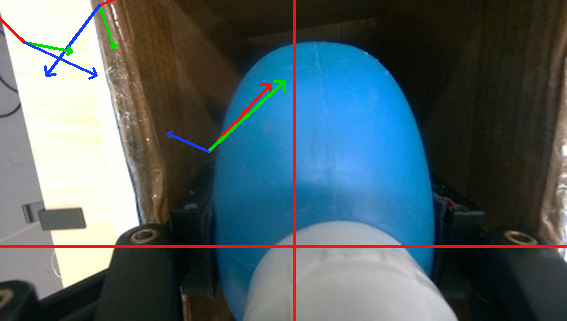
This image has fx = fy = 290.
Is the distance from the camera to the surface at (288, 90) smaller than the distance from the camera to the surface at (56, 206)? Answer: yep
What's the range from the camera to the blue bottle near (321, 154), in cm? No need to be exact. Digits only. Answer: 7
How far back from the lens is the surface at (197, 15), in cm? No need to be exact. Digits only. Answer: 11
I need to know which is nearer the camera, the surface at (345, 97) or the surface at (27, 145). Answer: surface at (345, 97)
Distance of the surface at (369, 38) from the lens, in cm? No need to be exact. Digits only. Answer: 22
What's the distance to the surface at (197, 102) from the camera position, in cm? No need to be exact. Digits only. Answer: 9
